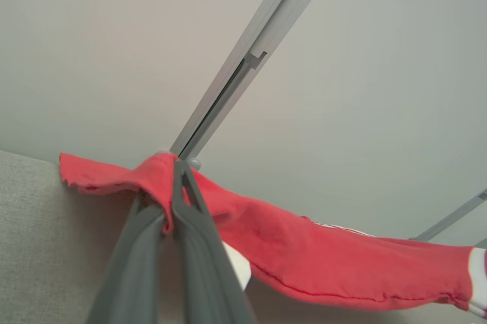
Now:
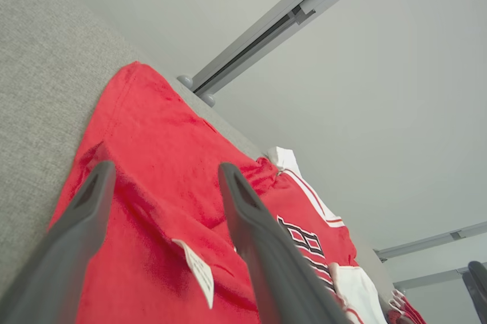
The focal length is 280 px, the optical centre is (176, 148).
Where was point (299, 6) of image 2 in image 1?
[249, 52]
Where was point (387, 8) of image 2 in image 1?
[336, 25]
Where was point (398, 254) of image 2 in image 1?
[434, 233]
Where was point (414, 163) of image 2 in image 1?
[417, 149]
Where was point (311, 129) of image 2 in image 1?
[305, 154]
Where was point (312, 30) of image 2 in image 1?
[269, 71]
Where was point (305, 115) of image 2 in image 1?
[293, 145]
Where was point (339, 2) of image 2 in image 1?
[287, 35]
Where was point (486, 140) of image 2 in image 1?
[477, 105]
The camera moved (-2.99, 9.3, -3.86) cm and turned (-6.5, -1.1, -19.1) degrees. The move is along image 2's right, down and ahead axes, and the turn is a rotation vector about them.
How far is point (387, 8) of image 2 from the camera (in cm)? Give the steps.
Match in image 1: (336, 25)
Lens distortion: too large to triangulate
Estimated depth: about 50.2 cm
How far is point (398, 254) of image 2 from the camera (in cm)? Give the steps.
Match in image 1: (434, 233)
Lens distortion: too large to triangulate
Estimated depth: about 109.2 cm
